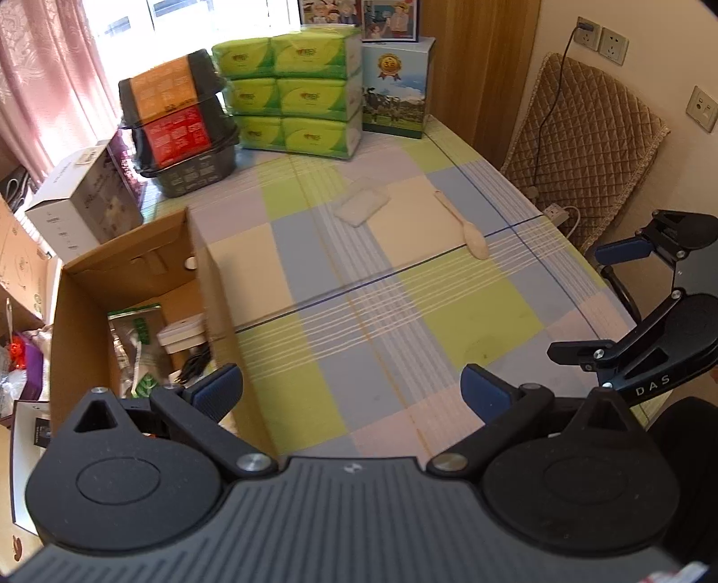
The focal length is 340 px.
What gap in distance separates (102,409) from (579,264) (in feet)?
1.96

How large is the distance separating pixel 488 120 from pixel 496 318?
0.81 meters

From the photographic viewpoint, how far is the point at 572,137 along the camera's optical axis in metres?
0.73

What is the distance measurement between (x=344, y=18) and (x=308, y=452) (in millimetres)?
692

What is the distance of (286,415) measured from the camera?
0.36 meters

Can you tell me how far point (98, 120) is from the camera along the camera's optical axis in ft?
3.22

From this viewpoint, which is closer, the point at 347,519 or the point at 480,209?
the point at 347,519

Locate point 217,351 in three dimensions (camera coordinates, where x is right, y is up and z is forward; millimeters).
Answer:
(-118, -58, 271)

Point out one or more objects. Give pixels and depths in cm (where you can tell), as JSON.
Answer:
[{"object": "checked tablecloth", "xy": [359, 322], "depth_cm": 42.4}, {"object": "spoon", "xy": [466, 229], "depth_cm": 48.9}, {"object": "small clear packet", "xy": [362, 204]}, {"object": "cardboard box", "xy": [134, 287], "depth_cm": 41.3}]

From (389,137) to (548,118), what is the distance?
542 millimetres

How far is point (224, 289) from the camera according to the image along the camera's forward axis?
17.98 inches

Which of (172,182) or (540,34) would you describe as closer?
(172,182)

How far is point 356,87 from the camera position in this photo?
1.724 ft

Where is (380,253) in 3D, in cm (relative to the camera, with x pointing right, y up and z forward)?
(4.1, 4.7, 48.6)

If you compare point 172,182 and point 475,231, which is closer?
point 475,231

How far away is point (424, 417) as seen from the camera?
0.35 metres

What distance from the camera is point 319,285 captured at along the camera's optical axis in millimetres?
457

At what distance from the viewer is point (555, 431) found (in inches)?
3.13
